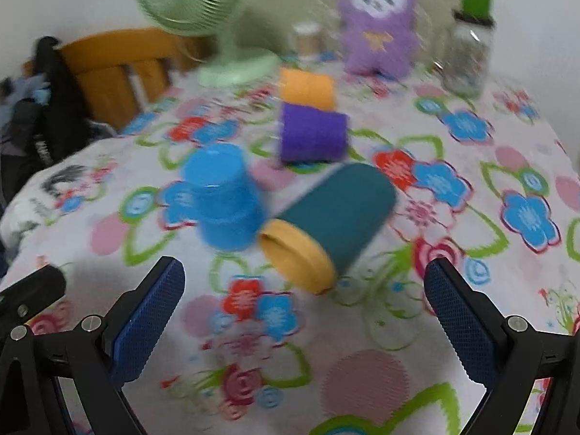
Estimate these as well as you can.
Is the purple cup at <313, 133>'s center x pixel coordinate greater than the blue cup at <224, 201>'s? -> Yes.
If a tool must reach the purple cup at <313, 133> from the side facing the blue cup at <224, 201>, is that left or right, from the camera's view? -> Left.
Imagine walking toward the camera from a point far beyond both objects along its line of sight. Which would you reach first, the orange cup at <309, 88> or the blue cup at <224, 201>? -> The orange cup.
